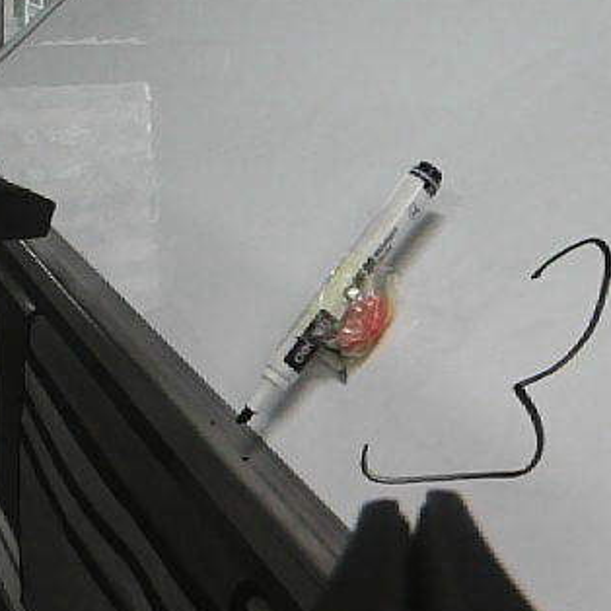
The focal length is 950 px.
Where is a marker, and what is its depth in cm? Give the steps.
Pixel: (368, 251)
Opposite edges: (243, 423), (433, 166)
Size in pixels = √((433 − 243)² + (423 − 166)²) = 320 px
Real size ≈ 13.7 cm
Depth = focal length × real size / size in pixels = 950 × 13.7 / 320 = 40.7 cm
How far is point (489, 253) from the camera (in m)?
0.404
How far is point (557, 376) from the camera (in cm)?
35.0
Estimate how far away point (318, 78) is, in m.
0.562
